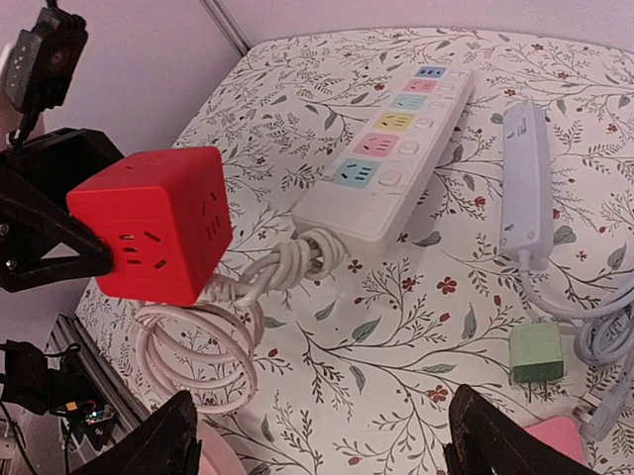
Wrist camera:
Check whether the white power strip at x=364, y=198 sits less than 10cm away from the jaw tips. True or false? False
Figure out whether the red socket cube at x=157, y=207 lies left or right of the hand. Left
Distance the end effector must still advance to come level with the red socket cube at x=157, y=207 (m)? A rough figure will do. 0.05m
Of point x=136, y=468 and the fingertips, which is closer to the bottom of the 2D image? Point x=136, y=468
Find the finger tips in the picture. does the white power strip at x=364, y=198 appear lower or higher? Higher
